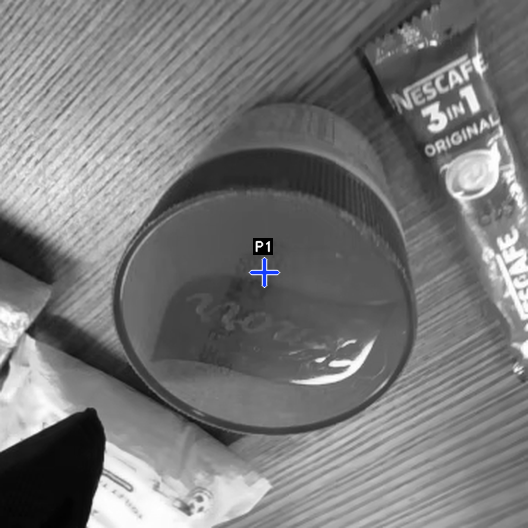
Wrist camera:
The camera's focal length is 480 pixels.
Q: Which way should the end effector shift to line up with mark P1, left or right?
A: Left.
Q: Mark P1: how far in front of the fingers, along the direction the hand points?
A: About 1.5 cm.
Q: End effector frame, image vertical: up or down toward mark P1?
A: Up.
